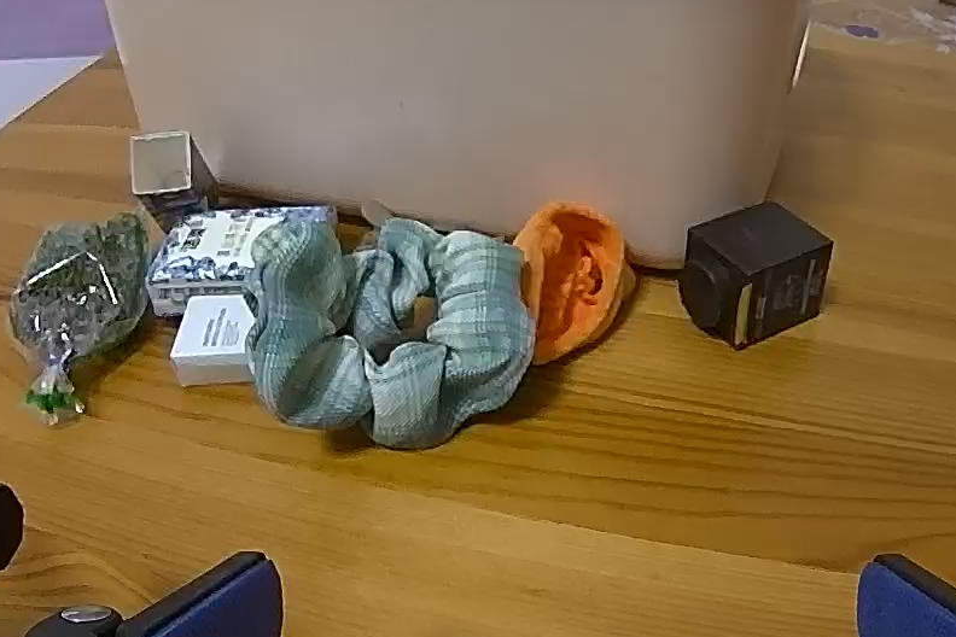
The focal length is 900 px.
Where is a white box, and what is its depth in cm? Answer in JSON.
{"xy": [209, 348], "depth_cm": 27.1}
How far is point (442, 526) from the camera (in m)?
0.241
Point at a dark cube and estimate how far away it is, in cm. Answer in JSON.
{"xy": [758, 266], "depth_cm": 28.3}
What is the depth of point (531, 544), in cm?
23.7
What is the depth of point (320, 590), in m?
0.222
